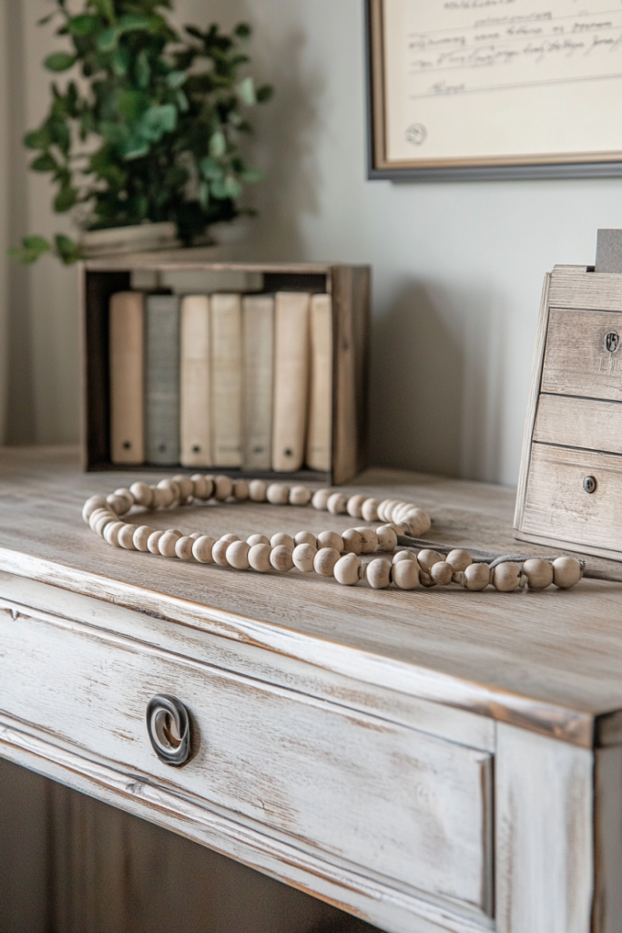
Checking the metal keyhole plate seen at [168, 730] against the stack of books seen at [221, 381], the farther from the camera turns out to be the stack of books.
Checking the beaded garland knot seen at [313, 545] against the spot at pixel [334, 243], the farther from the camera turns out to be the spot at pixel [334, 243].
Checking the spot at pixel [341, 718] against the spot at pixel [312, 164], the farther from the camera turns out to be the spot at pixel [312, 164].
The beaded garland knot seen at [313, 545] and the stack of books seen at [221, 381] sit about 0.39 m from each other.
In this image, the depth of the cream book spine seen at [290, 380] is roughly 1.61 m.
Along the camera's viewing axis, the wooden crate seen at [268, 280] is 1.74 m out.
